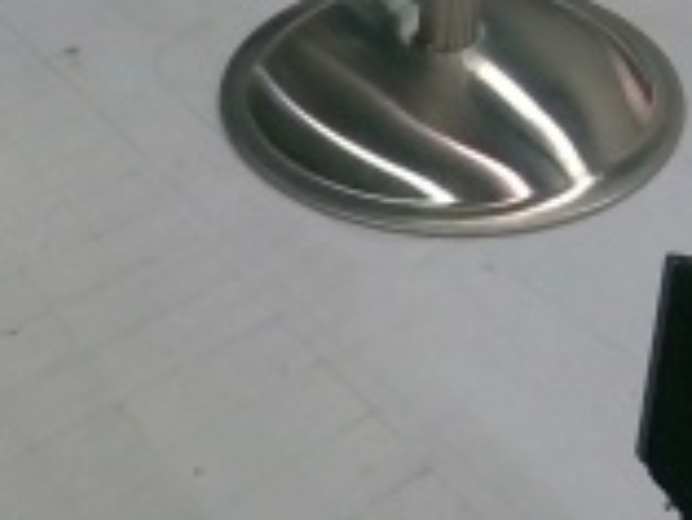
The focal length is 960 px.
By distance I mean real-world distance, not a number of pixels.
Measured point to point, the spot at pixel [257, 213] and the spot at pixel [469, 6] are 10 centimetres apart.
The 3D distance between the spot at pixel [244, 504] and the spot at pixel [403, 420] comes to 4 centimetres.
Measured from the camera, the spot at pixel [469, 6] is 31 centimetres away.
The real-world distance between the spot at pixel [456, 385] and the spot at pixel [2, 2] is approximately 26 centimetres.
